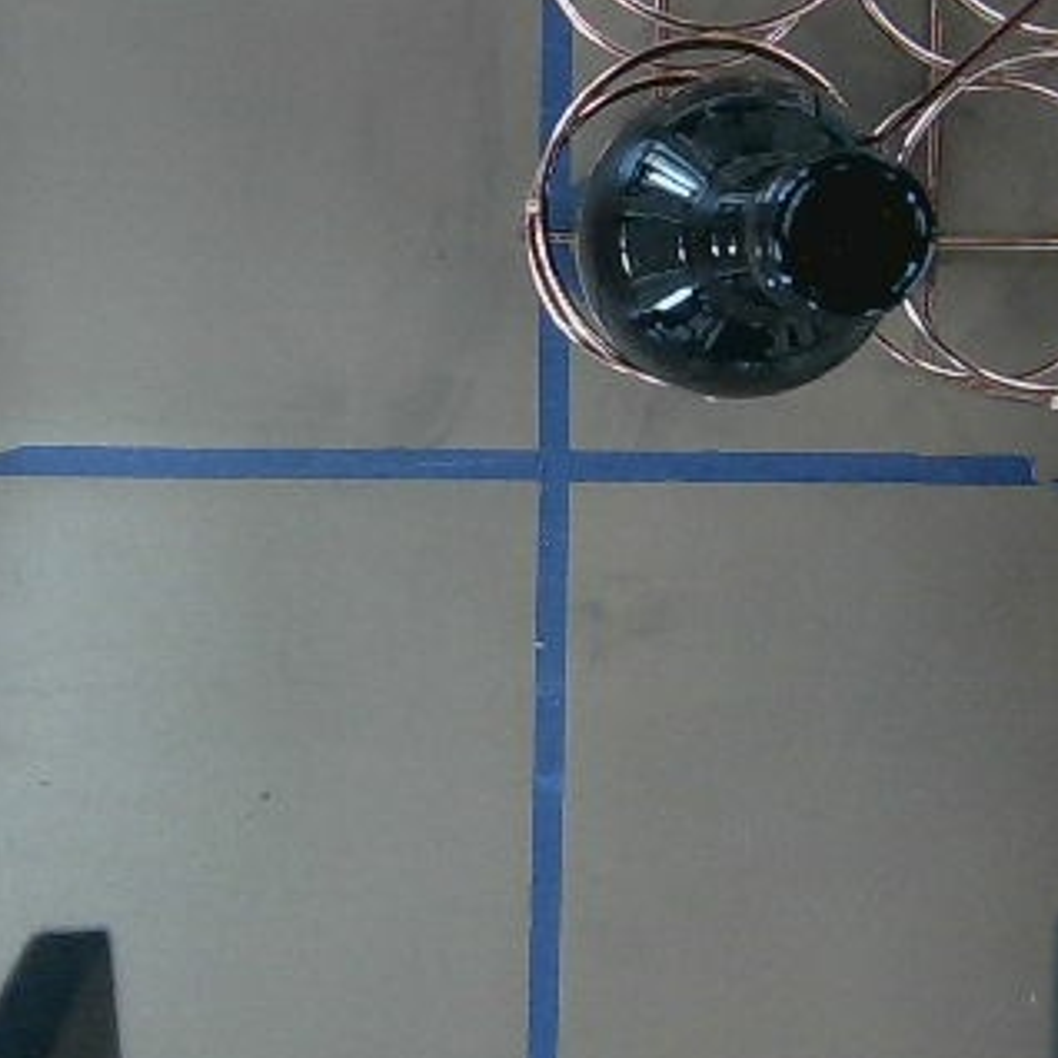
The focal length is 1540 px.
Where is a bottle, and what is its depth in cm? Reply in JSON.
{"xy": [753, 241], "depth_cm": 25.0}
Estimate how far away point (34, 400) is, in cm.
50.0
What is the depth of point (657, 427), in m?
0.497
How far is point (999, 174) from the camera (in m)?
0.490
